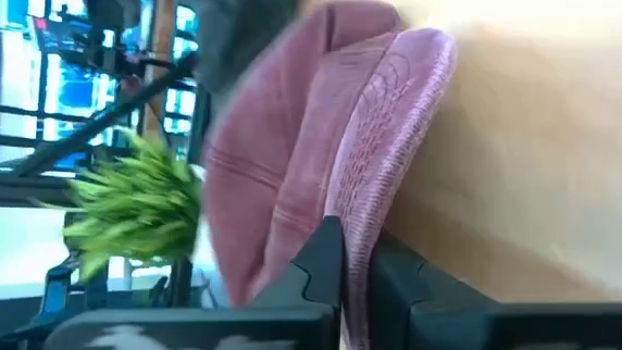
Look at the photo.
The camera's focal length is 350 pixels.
Answer this for the image: the spot at pixel (383,8) closer to the camera than the spot at pixel (417,294)?
1: Yes
2: No
Answer: 2
Answer this for the image: the spot at pixel (343,217) closer to the camera than the spot at pixel (285,286)?
1: No
2: Yes
Answer: 1
Answer this for the image: the spot at pixel (161,211) closer to the camera than the spot at pixel (612,73)?
1: No
2: Yes
Answer: 1
